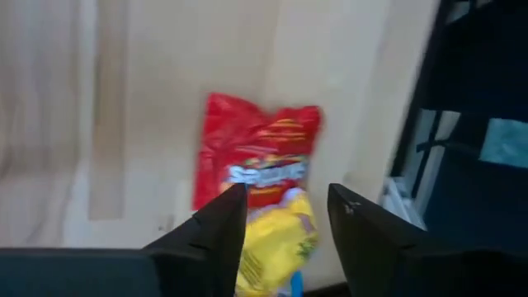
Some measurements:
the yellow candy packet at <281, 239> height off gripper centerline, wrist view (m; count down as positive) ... 0.063
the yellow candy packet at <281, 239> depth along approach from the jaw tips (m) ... 0.054
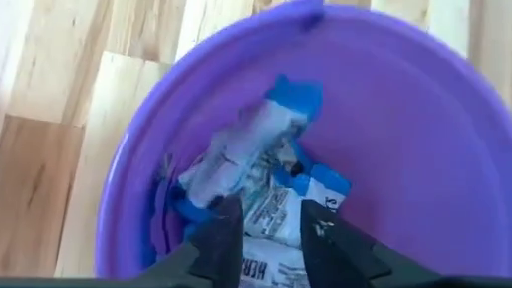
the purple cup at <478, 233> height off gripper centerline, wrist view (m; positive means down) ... 0.024
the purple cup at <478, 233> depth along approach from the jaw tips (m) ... 0.026
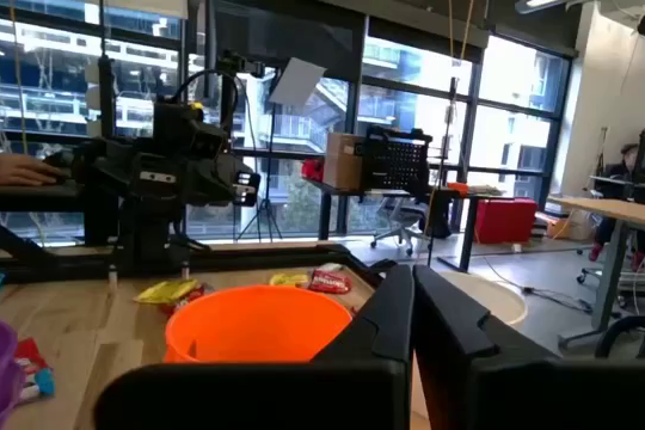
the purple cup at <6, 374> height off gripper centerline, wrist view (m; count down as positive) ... 0.132
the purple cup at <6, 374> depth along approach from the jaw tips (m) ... 0.104
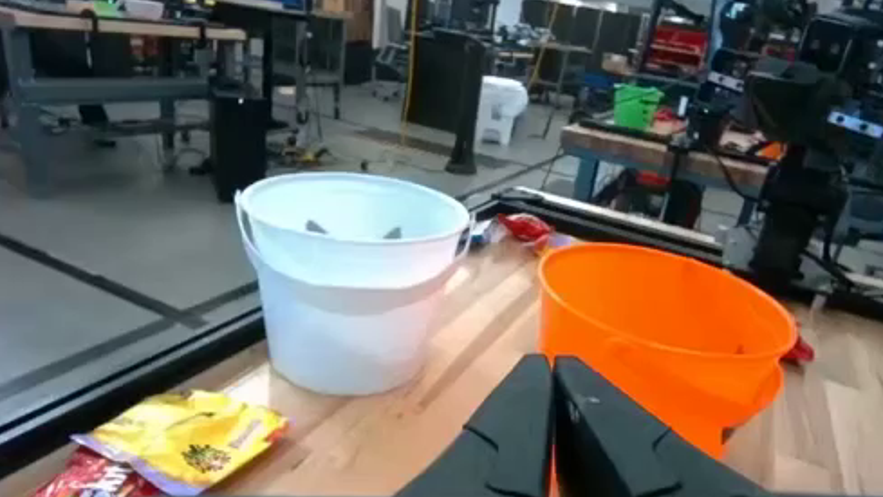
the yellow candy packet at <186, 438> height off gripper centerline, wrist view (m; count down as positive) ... 0.126
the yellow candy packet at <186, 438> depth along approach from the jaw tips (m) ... 0.164
